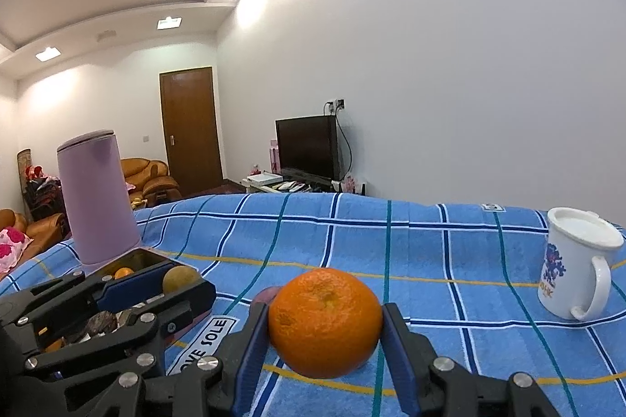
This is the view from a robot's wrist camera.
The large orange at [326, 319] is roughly 0.04 m across.
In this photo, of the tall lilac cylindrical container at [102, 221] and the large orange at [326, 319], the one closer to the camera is the large orange.
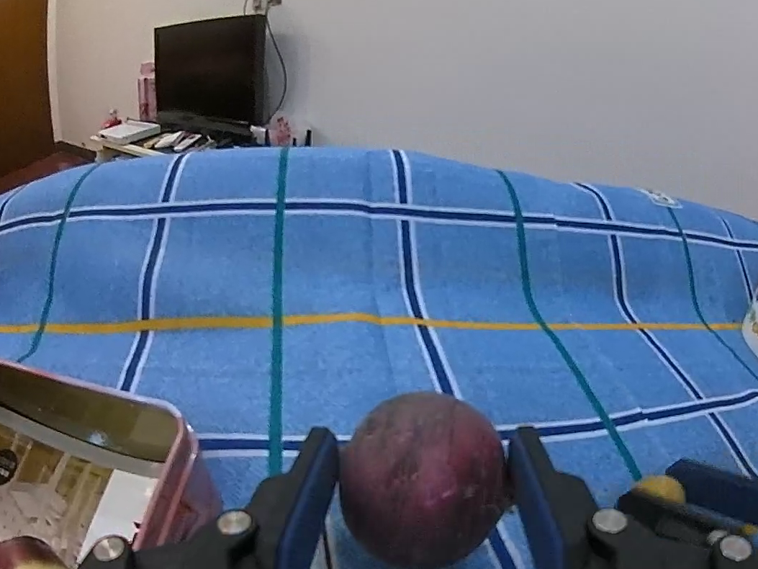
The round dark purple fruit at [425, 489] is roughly 0.04 m across.
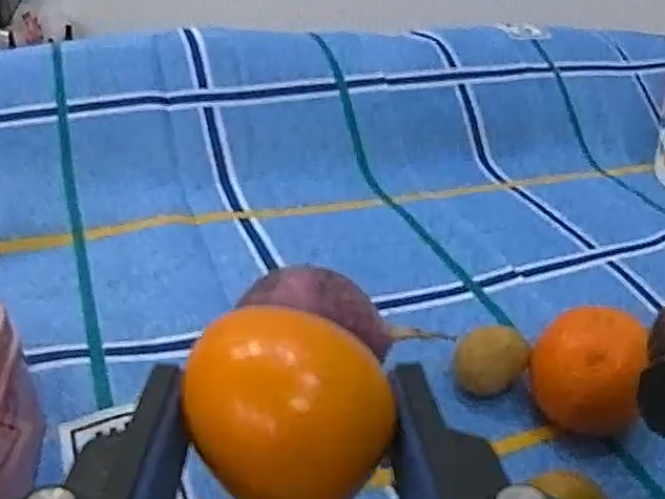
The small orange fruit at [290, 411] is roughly 0.04 m across.
